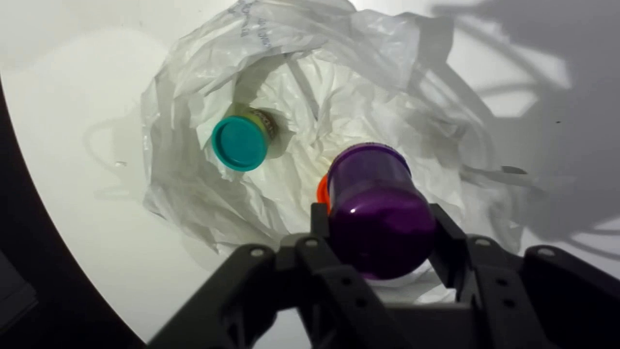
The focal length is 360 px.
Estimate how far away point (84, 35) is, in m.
0.362
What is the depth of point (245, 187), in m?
0.385
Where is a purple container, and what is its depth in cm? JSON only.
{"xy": [381, 221], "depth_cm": 13.3}
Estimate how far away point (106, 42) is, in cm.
36.0
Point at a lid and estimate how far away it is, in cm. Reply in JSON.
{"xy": [238, 138], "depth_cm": 31.3}
